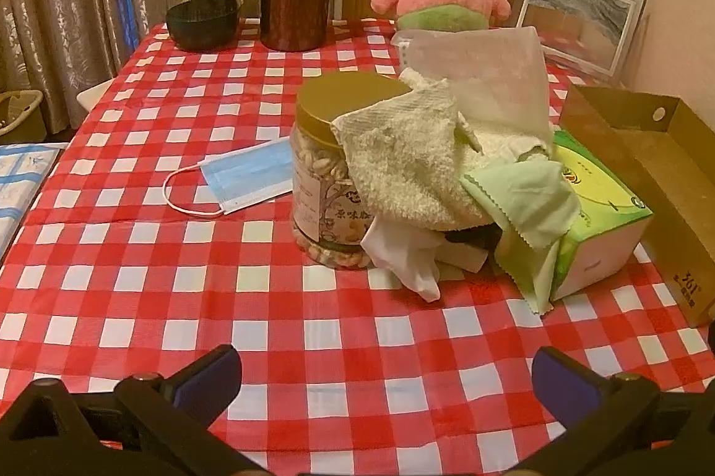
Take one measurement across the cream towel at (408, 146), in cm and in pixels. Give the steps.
Actual size ≈ 10.3 cm
Edge pixels: (388, 99), (446, 232)
Apparent size = √((446 - 388)² + (232 - 99)²) = 145 px
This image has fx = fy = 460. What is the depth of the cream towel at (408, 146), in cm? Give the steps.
Distance from the camera = focal length · actual size / apparent size = 460 · 10.3 / 145 = 32.7 cm
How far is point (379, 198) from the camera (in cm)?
29.6
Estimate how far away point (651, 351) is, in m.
0.337
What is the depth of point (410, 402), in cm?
30.2
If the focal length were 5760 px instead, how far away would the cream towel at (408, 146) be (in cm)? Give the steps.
Distance from the camera = focal length · actual size / apparent size = 5760 · 10.3 / 145 = 409.2 cm
